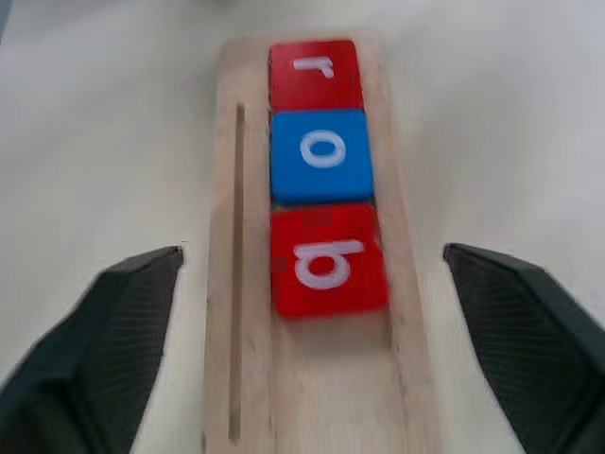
> Which object, the spot at pixel column 338, row 330 or the spot at pixel column 233, row 62, has more distance to the camera?
[A] the spot at pixel column 338, row 330 [B] the spot at pixel column 233, row 62
[B] the spot at pixel column 233, row 62
> Quick one: depth of the spot at pixel column 277, row 375?
[A] 74 mm [B] 37 mm [C] 52 mm [D] 104 mm
[D] 104 mm
> distance from camera to the spot at pixel column 346, row 244?
[A] 73 mm [B] 107 mm
[B] 107 mm
